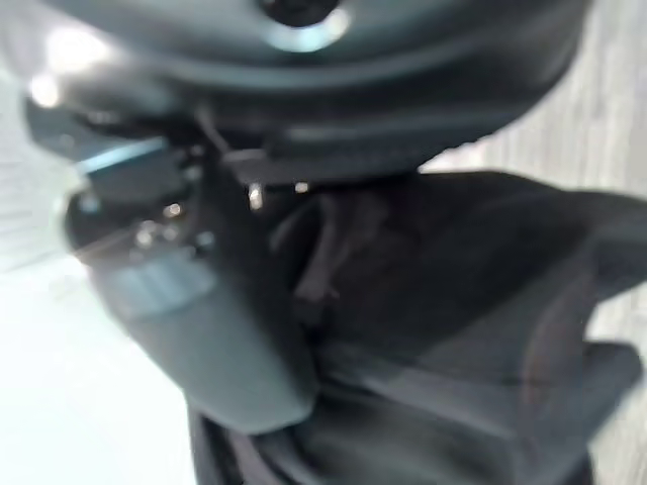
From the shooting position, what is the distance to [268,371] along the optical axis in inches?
3.23

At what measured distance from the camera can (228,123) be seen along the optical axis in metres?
0.077

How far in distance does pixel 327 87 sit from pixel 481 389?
0.096 m

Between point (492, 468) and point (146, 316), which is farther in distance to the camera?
point (492, 468)

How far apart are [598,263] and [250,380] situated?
0.111 m

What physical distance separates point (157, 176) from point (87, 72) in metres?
0.024

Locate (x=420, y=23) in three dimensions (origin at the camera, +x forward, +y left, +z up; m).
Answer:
(0.071, -0.023, 0.054)

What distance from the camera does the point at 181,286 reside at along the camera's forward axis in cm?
6.6

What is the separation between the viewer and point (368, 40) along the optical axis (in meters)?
0.068

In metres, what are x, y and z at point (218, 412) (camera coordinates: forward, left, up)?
(0.078, 0.027, -0.041)

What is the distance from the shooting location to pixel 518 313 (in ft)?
0.313

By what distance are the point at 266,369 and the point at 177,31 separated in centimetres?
7.9

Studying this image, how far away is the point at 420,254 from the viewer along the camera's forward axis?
0.107 meters

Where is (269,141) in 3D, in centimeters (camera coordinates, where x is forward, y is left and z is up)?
(8.4, 1.5, 3.0)

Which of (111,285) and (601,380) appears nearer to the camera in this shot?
(111,285)

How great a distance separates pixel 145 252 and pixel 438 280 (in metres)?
0.085

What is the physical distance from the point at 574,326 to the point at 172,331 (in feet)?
0.399

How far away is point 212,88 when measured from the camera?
0.230ft

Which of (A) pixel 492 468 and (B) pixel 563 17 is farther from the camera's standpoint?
(A) pixel 492 468

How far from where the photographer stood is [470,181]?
0.131 m

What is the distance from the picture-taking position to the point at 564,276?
0.309ft
